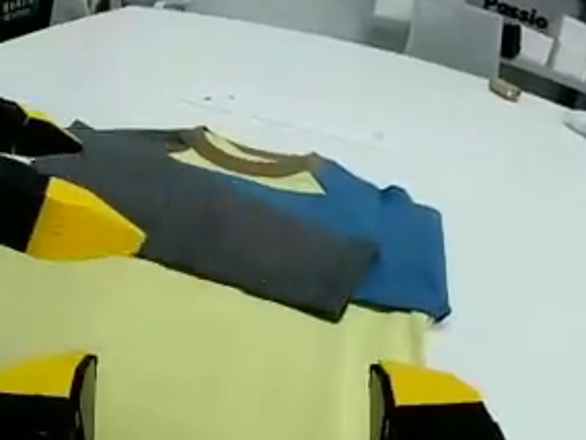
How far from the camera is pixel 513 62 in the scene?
1.82 meters

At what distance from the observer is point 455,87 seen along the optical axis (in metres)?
0.86

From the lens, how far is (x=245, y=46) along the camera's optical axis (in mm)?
820

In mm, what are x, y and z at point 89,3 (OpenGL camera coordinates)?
(-1105, 1202, -1997)

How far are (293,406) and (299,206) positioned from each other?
187 millimetres

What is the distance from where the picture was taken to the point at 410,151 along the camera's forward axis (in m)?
0.53

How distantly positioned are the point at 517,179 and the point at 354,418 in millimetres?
431

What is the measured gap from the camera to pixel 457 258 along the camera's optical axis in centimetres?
36.2

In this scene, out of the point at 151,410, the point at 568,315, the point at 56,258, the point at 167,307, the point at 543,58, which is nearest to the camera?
the point at 56,258

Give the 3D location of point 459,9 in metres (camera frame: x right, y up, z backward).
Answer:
(0.778, 0.889, -1.665)

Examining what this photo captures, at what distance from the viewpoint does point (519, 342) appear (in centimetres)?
28.9

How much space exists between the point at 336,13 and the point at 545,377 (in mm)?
2572

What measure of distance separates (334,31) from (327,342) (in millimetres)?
2560

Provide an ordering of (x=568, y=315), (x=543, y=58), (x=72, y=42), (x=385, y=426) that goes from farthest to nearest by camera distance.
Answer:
(x=543, y=58) > (x=72, y=42) > (x=568, y=315) > (x=385, y=426)

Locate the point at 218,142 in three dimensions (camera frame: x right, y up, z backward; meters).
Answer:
(-0.075, 0.078, -0.432)

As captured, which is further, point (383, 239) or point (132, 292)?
point (383, 239)

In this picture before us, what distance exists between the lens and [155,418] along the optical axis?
198mm

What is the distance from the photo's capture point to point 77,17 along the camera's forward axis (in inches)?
79.26

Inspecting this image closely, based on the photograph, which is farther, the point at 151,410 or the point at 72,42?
the point at 72,42

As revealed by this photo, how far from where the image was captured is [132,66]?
2.030 feet

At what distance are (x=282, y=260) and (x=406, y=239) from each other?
11.1cm

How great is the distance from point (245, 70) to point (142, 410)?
0.59 m

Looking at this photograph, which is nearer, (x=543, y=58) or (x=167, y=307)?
(x=167, y=307)
